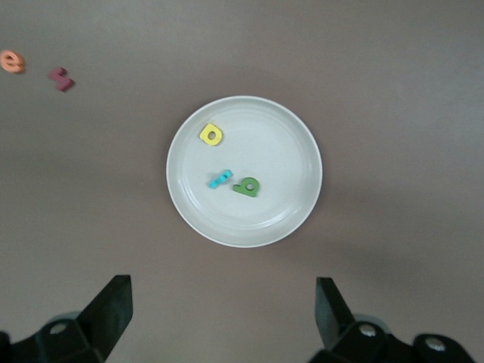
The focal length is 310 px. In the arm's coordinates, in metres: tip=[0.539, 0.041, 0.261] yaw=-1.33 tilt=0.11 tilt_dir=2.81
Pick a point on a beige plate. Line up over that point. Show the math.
Beige plate: pixel (270, 144)
Spot straight below the gripper: (248, 174)
Gap right in the picture ~ 0.029 m
Gap up in the picture ~ 0.040 m
Picture right, in the arm's axes = (cos(yaw), sin(yaw)) = (cos(-1.33), sin(-1.33)) = (0.238, -0.971)
Picture up, in the arm's axes = (-sin(yaw), cos(yaw)) = (0.971, 0.238)
Move = gap right * picture right + gap up * picture up = 0.029 * (0.238, -0.971) + 0.040 * (0.971, 0.238) = (0.046, -0.019) m
New position = tip + move = (0.539, 0.041) + (0.046, -0.019) = (0.585, 0.022) m
Length of the move = sqrt(0.046**2 + (-0.019)**2) = 0.050 m
Lined up to begin with (within 0.02 m)? 0.050 >= 0.02, so no
